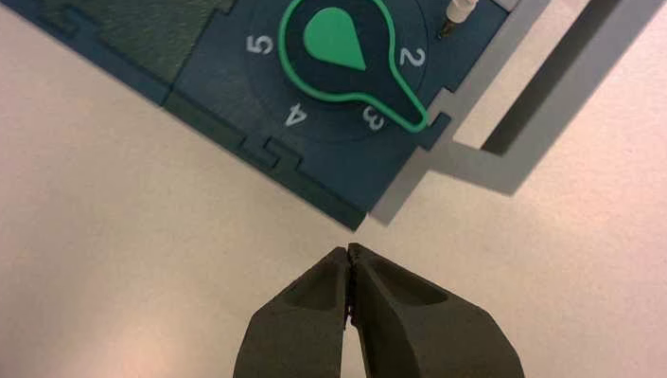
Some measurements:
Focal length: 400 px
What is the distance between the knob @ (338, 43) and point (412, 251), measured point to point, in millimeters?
approximately 166mm
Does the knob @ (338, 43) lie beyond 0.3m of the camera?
no
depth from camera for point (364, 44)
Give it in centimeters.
approximately 14.2cm
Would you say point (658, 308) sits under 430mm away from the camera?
yes
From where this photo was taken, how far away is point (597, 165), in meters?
approximately 0.256m
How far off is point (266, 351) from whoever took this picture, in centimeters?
approximately 7.1cm
